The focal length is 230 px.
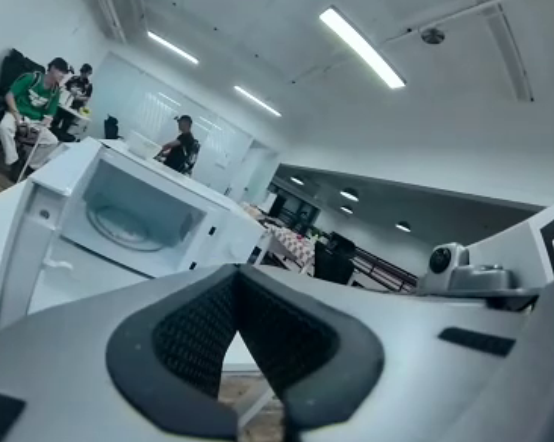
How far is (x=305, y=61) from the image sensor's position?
3650 mm

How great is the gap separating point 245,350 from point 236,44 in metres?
5.406

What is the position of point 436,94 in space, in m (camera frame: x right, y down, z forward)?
(2.546, -1.731, 2.874)

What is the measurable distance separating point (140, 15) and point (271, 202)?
517.4 centimetres

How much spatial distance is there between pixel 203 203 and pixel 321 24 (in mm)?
3562

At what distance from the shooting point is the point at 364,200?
18.363 ft

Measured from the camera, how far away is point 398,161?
3364 mm

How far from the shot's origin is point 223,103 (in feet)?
16.228

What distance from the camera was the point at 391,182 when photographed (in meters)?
3.460

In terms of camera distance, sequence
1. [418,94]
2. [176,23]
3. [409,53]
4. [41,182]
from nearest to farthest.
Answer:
[41,182], [409,53], [418,94], [176,23]

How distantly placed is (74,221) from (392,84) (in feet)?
9.376

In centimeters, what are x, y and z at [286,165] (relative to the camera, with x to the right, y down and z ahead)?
(26.7, -136.0, 562.7)

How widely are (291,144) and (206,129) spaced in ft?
7.395

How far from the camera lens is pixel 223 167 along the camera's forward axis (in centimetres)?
537.7

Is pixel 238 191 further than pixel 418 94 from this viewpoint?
Yes

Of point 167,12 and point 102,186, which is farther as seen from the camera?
point 167,12

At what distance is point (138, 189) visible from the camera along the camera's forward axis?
628 millimetres

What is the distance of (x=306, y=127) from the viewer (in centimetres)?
538.2

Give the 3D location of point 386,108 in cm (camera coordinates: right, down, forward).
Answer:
(202.6, -186.8, 361.0)

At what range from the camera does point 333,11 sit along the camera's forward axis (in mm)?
1467

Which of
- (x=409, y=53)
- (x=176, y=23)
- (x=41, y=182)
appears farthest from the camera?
(x=176, y=23)

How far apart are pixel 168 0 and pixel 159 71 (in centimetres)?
170.9

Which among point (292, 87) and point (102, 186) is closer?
point (102, 186)
